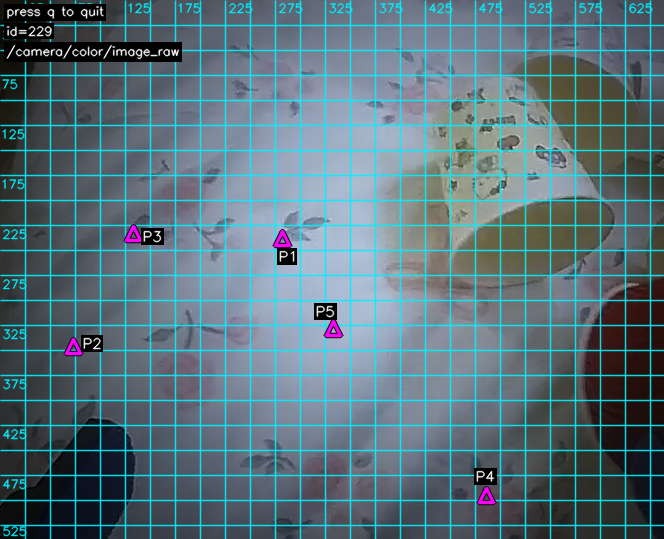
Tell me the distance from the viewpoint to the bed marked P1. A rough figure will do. about 25 centimeters
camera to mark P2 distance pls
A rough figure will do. about 20 centimeters
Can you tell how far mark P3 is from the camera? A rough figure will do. about 23 centimeters
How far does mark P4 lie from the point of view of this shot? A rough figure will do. about 21 centimeters
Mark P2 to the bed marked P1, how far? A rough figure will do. about 10 centimeters
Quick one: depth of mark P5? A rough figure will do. about 23 centimeters
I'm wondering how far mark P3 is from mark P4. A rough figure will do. about 17 centimeters
